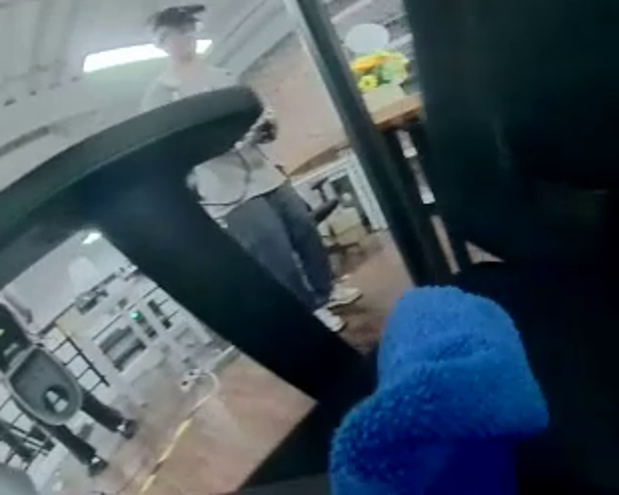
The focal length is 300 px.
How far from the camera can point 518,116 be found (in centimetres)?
17.2

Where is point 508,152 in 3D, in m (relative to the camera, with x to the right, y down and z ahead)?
(0.139, -0.078, 0.192)

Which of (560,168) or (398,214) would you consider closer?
(560,168)

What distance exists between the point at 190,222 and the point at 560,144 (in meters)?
0.25

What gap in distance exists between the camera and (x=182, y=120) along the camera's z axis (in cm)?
19.1

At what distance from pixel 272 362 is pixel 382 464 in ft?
0.58

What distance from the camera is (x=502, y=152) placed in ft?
0.64

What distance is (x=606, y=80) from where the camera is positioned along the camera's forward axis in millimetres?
114

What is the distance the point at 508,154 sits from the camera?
0.19 m

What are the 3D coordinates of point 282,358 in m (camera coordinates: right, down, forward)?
(-0.023, 0.079, 0.221)

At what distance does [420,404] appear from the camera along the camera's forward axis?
54 mm

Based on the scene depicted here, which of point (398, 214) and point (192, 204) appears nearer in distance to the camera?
point (192, 204)

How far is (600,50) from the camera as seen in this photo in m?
0.11

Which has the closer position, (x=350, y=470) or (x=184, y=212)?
(x=350, y=470)

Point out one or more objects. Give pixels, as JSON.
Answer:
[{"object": "cloth", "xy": [438, 402]}]

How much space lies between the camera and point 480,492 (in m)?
0.05

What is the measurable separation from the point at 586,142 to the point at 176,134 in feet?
0.83

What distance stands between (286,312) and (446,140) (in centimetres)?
18.5
